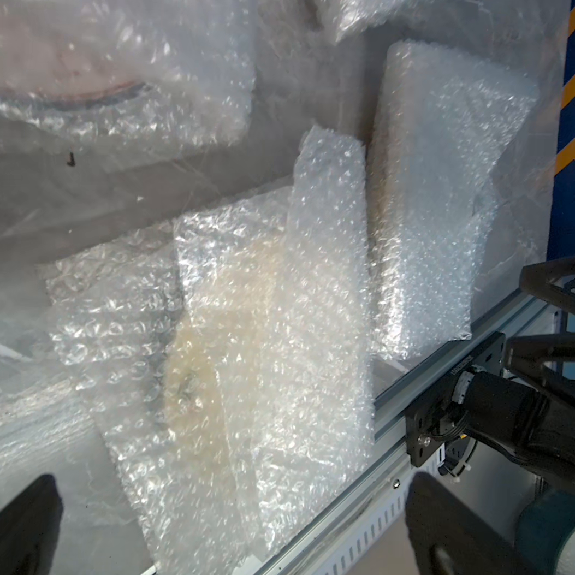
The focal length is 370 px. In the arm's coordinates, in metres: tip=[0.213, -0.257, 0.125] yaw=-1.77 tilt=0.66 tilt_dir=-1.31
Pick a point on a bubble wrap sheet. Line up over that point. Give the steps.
Bubble wrap sheet: pixel (107, 28)
Where the gripper would land: (109, 356)
Offset right in the picture ≈ -0.011 m
Offset up in the picture ≈ 0.116 m
Picture right, in the arm's axes = (cos(yaw), sin(yaw)) = (cos(-1.77), sin(-1.77)) = (-0.198, -0.980)
Picture up, in the arm's axes = (-sin(yaw), cos(yaw)) = (0.980, -0.198)
Move = offset right × picture right + offset up × picture up = -0.011 × (-0.198, -0.980) + 0.116 × (0.980, -0.198) = (0.116, -0.012) m
Target = tip + move = (0.213, -0.257) + (0.116, -0.012) = (0.329, -0.269) m
Length of the move = √(0.116² + (-0.012)²) = 0.117 m
Lined up to begin with (within 0.02 m)? 0.117 ≥ 0.02, so no
